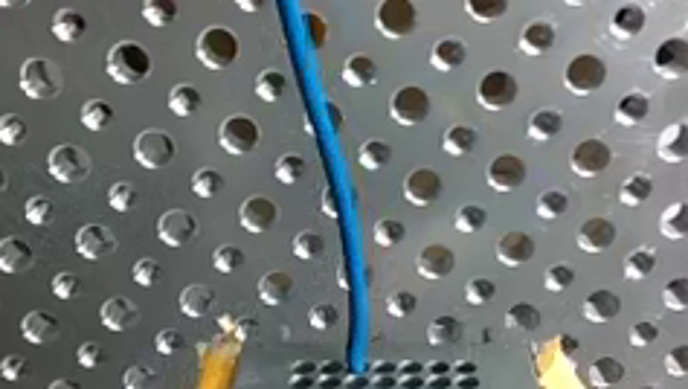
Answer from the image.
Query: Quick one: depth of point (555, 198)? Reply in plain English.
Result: The camera sees point (555, 198) at a depth of 0.213 metres.
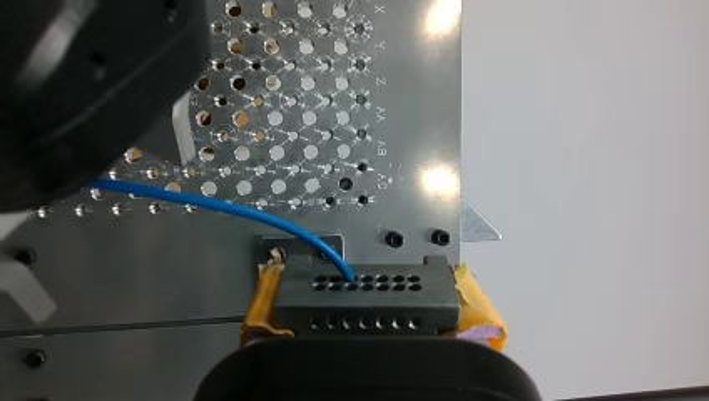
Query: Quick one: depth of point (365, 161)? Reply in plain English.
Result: The camera sees point (365, 161) at a depth of 0.303 metres.
